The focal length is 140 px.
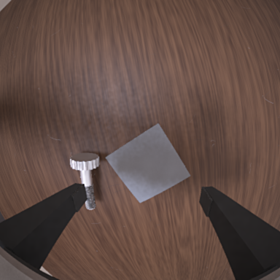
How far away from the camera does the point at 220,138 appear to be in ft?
0.54

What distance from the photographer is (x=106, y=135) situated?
179 mm

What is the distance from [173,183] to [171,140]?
0.193ft

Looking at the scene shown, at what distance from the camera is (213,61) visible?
14.6 cm

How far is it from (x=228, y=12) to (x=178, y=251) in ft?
1.46

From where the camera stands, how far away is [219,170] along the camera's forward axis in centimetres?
17.2

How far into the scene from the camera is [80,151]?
0.19m

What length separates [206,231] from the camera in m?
0.20

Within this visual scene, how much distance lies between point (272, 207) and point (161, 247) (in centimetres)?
25.4

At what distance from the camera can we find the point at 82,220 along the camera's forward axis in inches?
8.44

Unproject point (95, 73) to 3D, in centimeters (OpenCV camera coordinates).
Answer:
(-6.0, -8.7, 16.6)

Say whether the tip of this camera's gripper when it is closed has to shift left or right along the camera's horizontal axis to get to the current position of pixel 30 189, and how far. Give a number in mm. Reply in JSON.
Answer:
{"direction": "left", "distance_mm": 235}

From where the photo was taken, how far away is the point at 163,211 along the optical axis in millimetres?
192

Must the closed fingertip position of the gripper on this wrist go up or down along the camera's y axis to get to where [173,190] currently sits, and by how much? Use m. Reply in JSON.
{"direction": "down", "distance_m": 0.022}

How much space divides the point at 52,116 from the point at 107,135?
0.10m

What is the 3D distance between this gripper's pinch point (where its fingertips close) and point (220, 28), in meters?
0.24

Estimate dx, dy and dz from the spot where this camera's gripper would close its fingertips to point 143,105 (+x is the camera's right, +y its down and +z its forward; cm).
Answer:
(0.3, -9.3, 5.0)

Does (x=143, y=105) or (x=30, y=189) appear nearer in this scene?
(x=143, y=105)

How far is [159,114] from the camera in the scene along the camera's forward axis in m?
0.17

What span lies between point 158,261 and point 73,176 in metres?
0.25

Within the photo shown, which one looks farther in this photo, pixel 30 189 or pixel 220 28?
pixel 30 189

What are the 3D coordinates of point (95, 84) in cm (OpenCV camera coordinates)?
(-6.0, -7.2, 16.9)

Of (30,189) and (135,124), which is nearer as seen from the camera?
(135,124)

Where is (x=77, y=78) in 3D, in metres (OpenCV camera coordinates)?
(-0.090, -0.085, 0.169)

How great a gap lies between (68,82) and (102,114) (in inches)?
2.89
